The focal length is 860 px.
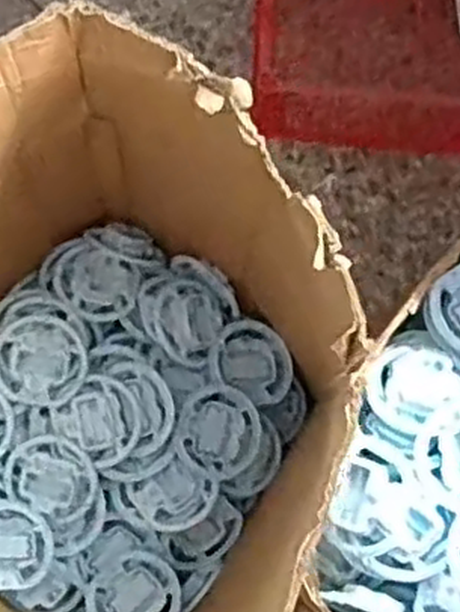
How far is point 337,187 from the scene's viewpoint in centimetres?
140.7

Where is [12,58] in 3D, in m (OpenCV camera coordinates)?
(-0.164, -0.185, 0.661)

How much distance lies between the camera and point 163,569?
3.304 feet

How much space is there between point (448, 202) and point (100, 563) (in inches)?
31.38

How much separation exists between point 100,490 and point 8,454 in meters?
0.115

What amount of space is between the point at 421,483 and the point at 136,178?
1.522 ft

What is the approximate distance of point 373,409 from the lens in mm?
841

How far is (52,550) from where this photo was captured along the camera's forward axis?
38.91 inches

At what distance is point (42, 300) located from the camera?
102.3 centimetres

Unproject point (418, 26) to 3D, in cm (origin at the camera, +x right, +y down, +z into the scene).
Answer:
(29.2, -43.2, 139.9)

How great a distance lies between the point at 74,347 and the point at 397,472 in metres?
0.405

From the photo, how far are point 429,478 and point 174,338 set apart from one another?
0.369 metres

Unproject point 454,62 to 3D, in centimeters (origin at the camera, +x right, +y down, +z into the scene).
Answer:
(34.8, -37.5, 139.6)

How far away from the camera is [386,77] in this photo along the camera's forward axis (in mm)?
1409

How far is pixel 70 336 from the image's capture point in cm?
99.5

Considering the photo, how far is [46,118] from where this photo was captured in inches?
31.38

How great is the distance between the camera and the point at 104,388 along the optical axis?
999 millimetres
